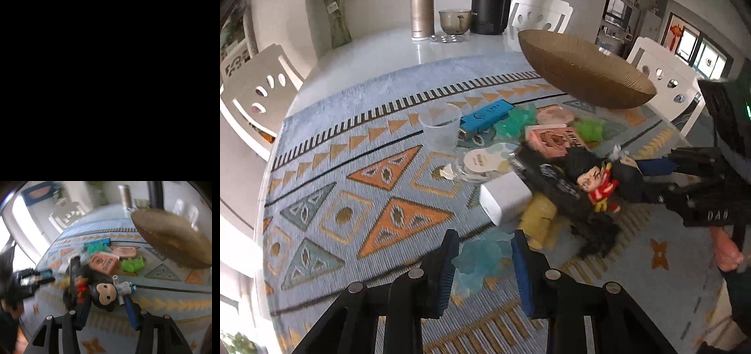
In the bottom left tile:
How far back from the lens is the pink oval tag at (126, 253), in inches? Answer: 7 inches
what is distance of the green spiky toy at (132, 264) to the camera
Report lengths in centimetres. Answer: 14 centimetres
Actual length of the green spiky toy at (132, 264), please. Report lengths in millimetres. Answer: 45 millimetres
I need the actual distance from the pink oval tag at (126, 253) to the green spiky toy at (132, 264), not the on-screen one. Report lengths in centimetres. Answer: 4 centimetres
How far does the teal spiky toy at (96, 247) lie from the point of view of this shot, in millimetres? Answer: 187 millimetres
